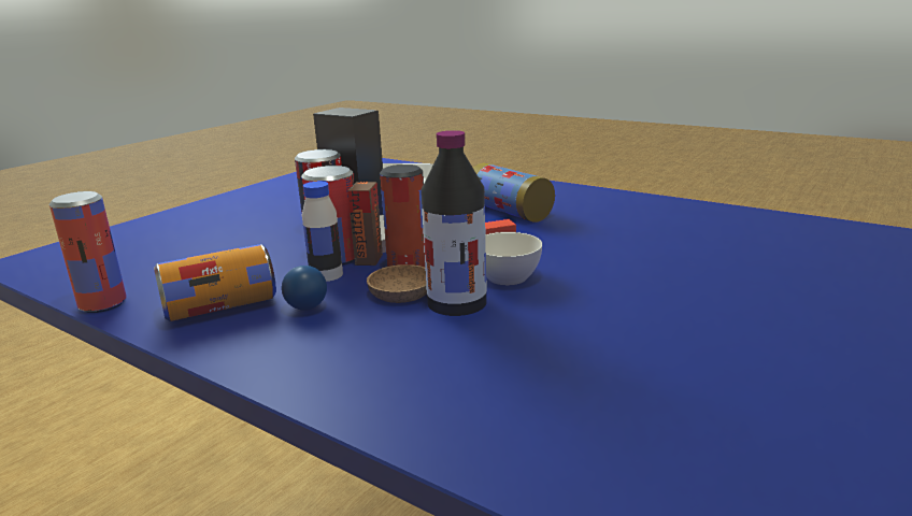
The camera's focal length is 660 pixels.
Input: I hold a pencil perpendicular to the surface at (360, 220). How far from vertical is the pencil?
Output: 90°.
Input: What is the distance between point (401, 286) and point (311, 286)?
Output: 11.5 centimetres.
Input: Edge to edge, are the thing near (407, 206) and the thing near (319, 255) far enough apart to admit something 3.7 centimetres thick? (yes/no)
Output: Yes.
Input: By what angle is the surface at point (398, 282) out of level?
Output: 2°.
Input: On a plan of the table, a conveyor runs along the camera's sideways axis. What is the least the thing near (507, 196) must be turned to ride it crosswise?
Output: 37°.
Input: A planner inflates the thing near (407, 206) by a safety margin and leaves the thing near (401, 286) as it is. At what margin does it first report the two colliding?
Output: 0.5 centimetres.
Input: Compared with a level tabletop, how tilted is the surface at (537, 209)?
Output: 90°.
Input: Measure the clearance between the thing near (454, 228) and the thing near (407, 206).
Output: 6.2 centimetres.
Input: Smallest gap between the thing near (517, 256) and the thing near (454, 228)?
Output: 1.6 centimetres.
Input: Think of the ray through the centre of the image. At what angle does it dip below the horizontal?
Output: 22°.
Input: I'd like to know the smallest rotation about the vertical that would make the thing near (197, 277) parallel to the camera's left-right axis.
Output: 27°.
